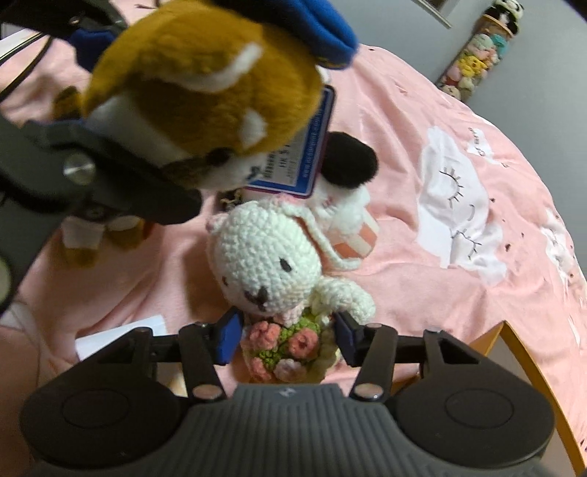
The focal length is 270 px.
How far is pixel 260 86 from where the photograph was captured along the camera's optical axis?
0.051 meters

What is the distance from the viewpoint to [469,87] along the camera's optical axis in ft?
5.067

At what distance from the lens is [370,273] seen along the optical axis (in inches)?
8.82

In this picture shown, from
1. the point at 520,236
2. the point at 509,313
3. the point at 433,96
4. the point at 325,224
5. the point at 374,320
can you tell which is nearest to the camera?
the point at 325,224

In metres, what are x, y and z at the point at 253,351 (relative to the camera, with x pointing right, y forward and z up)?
(-0.021, 0.142, -0.057)

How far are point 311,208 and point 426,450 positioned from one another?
14.3 centimetres

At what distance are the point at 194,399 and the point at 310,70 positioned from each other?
0.084 m

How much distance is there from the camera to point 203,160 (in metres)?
0.066

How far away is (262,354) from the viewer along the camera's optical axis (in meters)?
0.139

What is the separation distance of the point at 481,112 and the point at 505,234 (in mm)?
2038

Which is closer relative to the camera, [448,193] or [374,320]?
[374,320]

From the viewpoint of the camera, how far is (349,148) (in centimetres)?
15.3

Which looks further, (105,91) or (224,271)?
(224,271)

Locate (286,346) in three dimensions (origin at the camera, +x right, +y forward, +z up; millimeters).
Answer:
(-3, 131, -50)

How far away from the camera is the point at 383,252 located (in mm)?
242

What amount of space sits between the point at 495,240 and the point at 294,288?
0.341 metres

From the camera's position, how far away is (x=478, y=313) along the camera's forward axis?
0.231 m

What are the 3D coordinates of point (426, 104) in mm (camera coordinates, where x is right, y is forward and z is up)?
(308, 513, 324)

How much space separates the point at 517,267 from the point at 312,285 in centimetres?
35.3

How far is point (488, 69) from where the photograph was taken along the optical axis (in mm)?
1367

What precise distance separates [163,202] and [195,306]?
0.345ft

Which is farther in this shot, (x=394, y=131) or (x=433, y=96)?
(x=433, y=96)

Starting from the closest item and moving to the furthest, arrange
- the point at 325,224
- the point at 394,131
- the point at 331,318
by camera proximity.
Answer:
the point at 331,318, the point at 325,224, the point at 394,131
